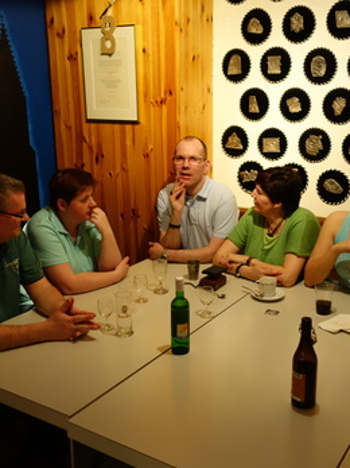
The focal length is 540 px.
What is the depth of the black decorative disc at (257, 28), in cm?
299.2
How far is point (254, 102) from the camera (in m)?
3.138
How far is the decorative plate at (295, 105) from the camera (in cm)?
297.3
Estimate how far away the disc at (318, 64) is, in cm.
285.3
